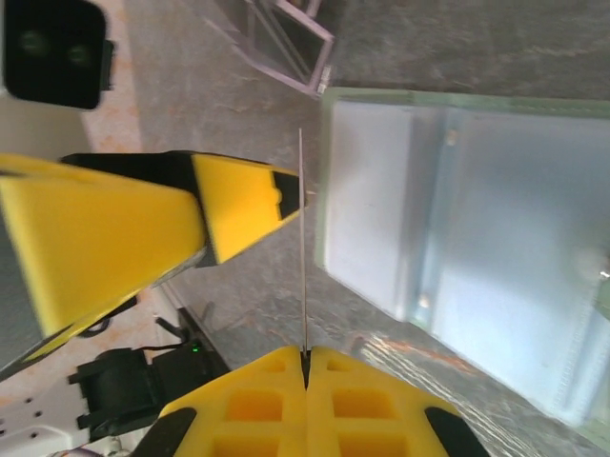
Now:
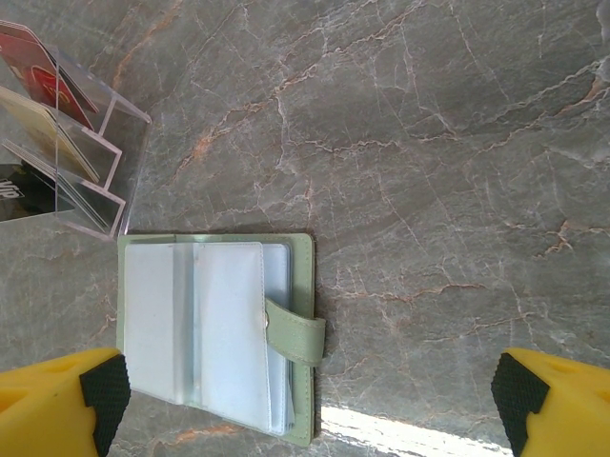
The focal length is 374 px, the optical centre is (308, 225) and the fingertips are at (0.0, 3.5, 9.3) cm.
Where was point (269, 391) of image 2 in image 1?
[570, 370]
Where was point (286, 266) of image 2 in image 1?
out of view
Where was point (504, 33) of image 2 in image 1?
out of view
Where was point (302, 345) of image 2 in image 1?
out of view
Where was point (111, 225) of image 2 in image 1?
[312, 71]
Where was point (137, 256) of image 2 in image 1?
[351, 118]
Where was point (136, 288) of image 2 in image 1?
[347, 163]
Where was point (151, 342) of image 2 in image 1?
[363, 236]
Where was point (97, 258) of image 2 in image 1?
[292, 115]
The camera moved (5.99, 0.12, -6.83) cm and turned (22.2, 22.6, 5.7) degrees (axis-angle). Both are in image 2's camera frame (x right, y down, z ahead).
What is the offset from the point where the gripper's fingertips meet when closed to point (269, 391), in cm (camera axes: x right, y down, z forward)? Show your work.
Match in image 1: (570, 370)
Lens distortion: small
Corrected for the turn = (570, 370) rotated by (-22.2, -22.6, -5.7) degrees = (442, 500)
Shift in x = 442 - 269 = 173 px
Pixels from centre = 442 - 308 = 134 px
Depth = (focal length · move right - pixels from centre · move ahead) / shift = (374 · 5.99 - 134 · (-6.83)) / 173 = (2240.26 - (-915.22)) / 173 = 3155.48 / 173 = 18.2 cm
Right of the camera = (x - centre x) · depth / focal length = (269 - 308) · 18.2 / 374 = -1.9 cm
Down from the camera = (y - centre y) · depth / focal length = (391 - 225) · 18.2 / 374 = 8.1 cm
From the fingertips = (right, down, depth) - fingertips = (-1.9, 8.1, 18.2) - (0.0, 3.5, 9.3) = (-1.9, 4.6, 8.9) cm
Would closing now pinch that exact spot? no
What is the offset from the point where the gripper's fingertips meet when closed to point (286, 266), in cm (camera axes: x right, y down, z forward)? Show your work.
Match in image 1: out of view, so can't triangulate
Depth by eye ≈ 18.3 cm
Right of the camera = (x - centre x) · depth / focal length = (286 - 308) · 18.3 / 374 = -1.1 cm
Down from the camera = (y - centre y) · depth / focal length = (266 - 225) · 18.3 / 374 = 2.0 cm
From the fingertips = (right, down, depth) - fingertips = (-1.1, 2.0, 18.3) - (0.0, 3.5, 9.3) = (-1.1, -1.5, 9.0) cm
Would closing now pinch that exact spot? no
